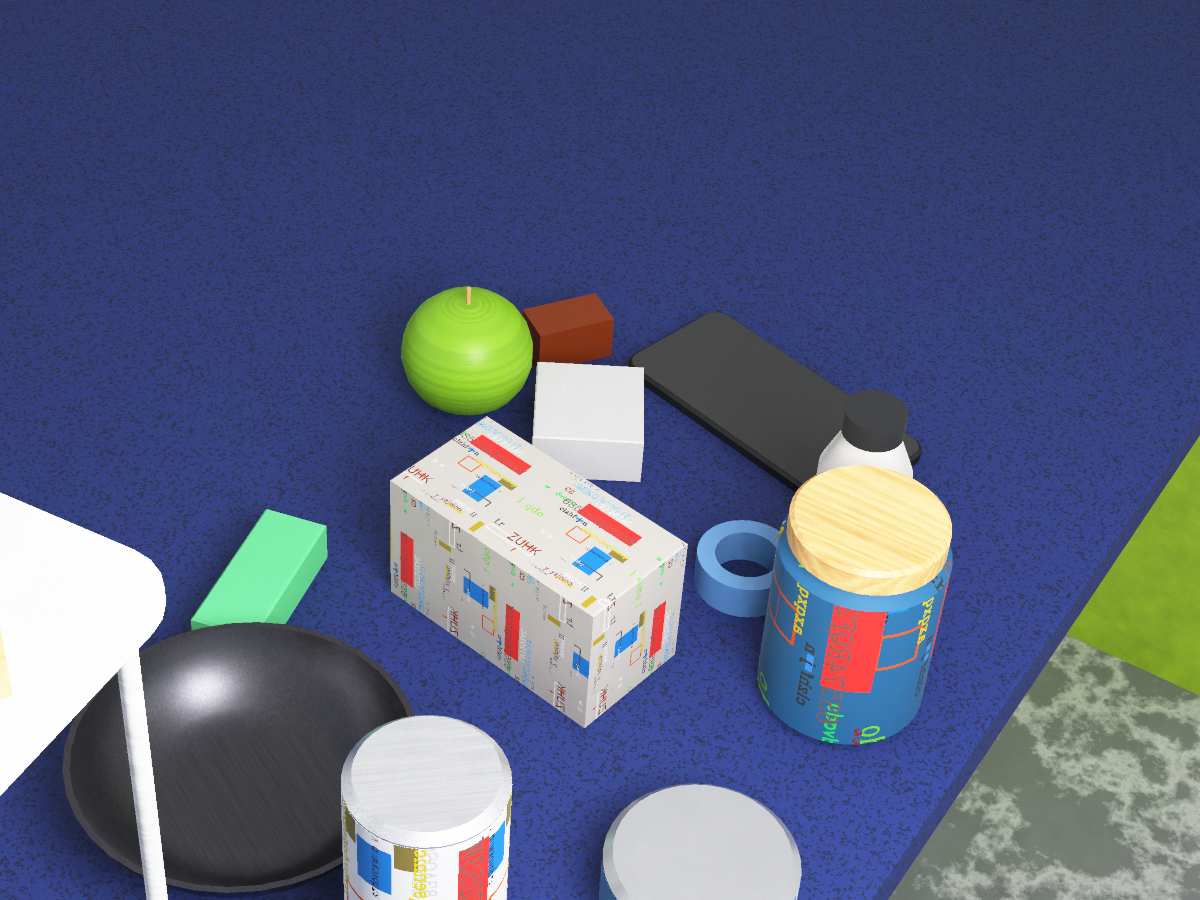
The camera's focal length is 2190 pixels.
What distance is the point at [788, 694] from the camera at?
A. 0.62 meters
B. 1.02 meters
C. 0.38 meters

B

Please report the distance between the lens and the box at pixel [591, 418].
A. 0.31 meters
B. 0.60 meters
C. 1.15 meters

C

Quick one: the block at pixel [570, 330] nearer the lens than the point at [1144, 146]?
A. No
B. Yes

B

Between the block at pixel [570, 330] and the box at pixel [591, 418], what's the distance?
A. 0.08 meters
B. 0.04 meters

A

From the camera, how far is the point at [1068, 769]?
A. 2.21 meters
B. 1.20 meters

A

Is the point at [187, 366] less than 2 meters from the camera?
A. Yes
B. No

A

I want to know how far the point at [1197, 354] is from the camera.
A. 0.63 meters
B. 1.27 meters
C. 0.32 meters

B

